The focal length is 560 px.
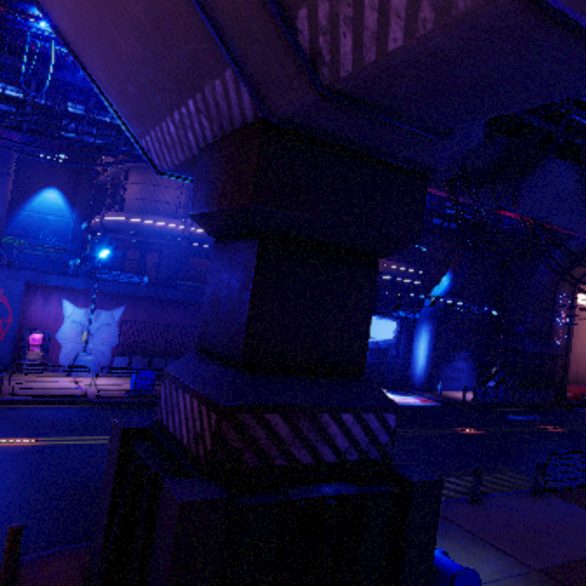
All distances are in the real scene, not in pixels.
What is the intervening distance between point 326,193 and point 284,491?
4091mm

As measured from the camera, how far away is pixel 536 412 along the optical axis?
3398 centimetres

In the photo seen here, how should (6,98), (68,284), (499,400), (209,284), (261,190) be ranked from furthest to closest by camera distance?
(499,400), (68,284), (6,98), (209,284), (261,190)

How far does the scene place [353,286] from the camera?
8.80 meters

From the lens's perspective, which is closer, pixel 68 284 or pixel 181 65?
pixel 181 65

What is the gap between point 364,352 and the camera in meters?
8.95

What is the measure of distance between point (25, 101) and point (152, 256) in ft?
49.8

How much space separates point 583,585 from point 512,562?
1485mm

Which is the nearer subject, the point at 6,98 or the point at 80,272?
the point at 6,98

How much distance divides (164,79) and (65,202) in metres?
41.0

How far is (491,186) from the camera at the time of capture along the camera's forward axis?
14.4m

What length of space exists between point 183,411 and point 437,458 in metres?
14.7

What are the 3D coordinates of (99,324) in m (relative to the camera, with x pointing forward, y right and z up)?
(30.02, -9.39, -1.49)

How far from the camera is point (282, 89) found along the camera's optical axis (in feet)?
21.8

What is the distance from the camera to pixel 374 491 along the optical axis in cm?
800

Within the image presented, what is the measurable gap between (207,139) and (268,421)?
465 cm

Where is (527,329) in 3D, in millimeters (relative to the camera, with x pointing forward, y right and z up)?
(37317, 16700, -2563)

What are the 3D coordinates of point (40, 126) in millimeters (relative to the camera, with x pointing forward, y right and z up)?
(23757, -9759, 6711)

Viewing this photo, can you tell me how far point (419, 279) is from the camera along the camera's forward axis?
45281mm

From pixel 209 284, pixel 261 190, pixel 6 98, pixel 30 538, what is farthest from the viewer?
pixel 6 98

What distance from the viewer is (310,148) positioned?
306 inches

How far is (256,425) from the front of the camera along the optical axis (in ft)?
25.2

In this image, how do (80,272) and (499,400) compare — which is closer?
(80,272)
